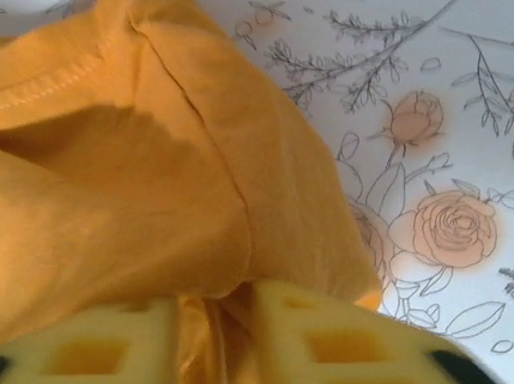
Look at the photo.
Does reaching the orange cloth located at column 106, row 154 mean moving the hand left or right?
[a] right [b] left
b
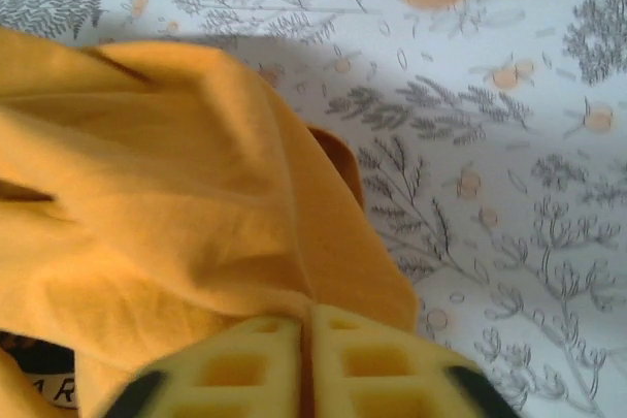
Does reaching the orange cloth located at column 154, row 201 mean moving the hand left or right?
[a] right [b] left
b
